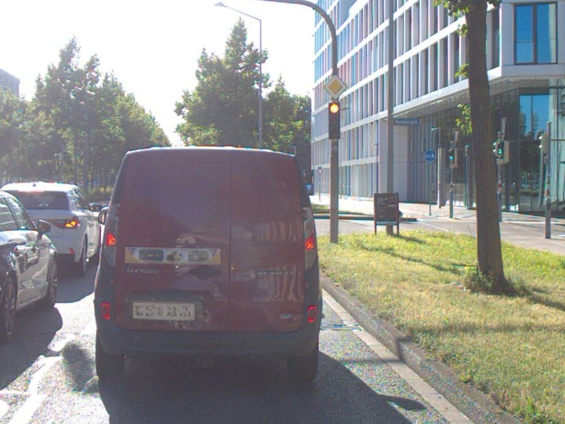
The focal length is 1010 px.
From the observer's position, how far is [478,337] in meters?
9.36

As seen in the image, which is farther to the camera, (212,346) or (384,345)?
(384,345)

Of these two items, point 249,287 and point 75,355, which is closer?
point 249,287

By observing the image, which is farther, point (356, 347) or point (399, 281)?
point (399, 281)

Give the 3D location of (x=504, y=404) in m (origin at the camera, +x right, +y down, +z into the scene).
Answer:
(1.46, 1.21, 6.80)

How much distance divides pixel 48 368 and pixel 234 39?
6088 cm

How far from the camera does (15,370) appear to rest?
830 cm

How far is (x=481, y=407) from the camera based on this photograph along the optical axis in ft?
22.7

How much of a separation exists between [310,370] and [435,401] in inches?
38.7

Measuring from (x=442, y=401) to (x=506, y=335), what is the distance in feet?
6.90

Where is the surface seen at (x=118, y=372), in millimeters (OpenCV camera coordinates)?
(-1265, 1180, 7769)

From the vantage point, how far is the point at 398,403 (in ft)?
24.2

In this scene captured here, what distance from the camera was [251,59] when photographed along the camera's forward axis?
67881 millimetres

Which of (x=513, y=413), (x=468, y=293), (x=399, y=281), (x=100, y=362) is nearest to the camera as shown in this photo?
(x=513, y=413)

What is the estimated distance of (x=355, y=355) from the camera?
9.42m

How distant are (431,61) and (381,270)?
168 feet

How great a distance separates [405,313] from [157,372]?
384 cm

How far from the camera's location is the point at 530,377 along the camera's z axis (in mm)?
7424

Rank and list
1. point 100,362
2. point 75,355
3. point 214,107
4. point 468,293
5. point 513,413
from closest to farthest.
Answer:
point 513,413 → point 100,362 → point 75,355 → point 468,293 → point 214,107

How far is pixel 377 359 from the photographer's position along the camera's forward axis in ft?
30.7

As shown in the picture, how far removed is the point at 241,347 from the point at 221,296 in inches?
14.8

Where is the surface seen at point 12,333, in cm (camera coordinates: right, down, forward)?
(-259, 111, 963)

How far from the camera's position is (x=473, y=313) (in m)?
11.0
